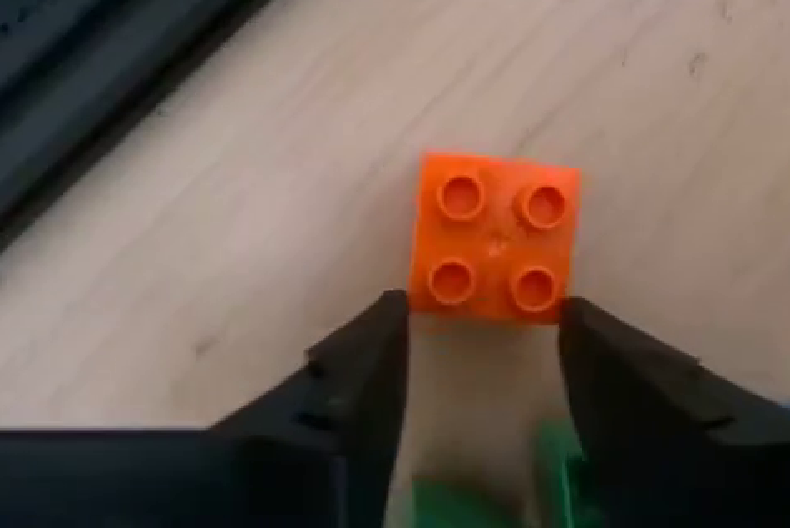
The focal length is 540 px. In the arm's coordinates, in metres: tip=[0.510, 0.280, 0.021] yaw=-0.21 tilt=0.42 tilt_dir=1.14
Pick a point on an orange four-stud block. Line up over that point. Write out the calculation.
Orange four-stud block: at (498, 237)
Where the gripper would land: (489, 327)
Error right in the image ~ 0.000 m
Error up in the image ~ 0.017 m
Image right, in the arm's axes = (cos(yaw), sin(yaw)) = (cos(-0.21), sin(-0.21)) = (0.978, -0.208)
Image up, in the arm's axes = (-sin(yaw), cos(yaw)) = (0.208, 0.978)
Move = error right * image right + error up * image up = 0.000 * (0.978, -0.208) + 0.017 * (0.208, 0.978) = (0.004, 0.017) m
Goal = tip + move = (0.510, 0.280) + (0.004, 0.017) = (0.514, 0.297) m
Distance to move = sqrt(0.004**2 + 0.017**2) = 0.017 m
Lined up before moving (within 0.02 m)? 0.017 < 0.02, so yes
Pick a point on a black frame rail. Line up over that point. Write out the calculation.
Black frame rail: at (54, 79)
Where the gripper would land: (489, 327)
Error right in the image ~ -0.086 m
Error up in the image ~ 0.049 m
Image right, in the arm's axes = (cos(yaw), sin(yaw)) = (cos(-0.21), sin(-0.21)) = (0.978, -0.208)
Image up, in the arm's axes = (-sin(yaw), cos(yaw)) = (0.208, 0.978)
Move = error right * image right + error up * image up = -0.086 * (0.978, -0.208) + 0.049 * (0.208, 0.978) = (-0.074, 0.066) m
Goal = tip + move = (0.510, 0.280) + (-0.074, 0.066) = (0.436, 0.346) m
Distance to move = sqrt((-0.074)**2 + 0.066**2) = 0.099 m
Lined up before moving (within 0.02 m)? 0.099 >= 0.02, so no
